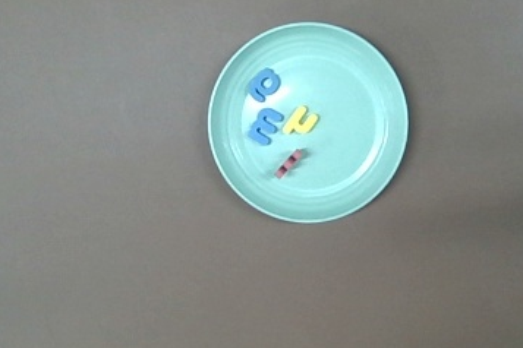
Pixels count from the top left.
How far does the green plate at (x=359, y=142) lie from the point of view of this shot in cm? Just the number.
58.2
Before I do anything, I need to know how wide the green plate at (x=359, y=142) is. Answer in cm. Just the number.
20.0
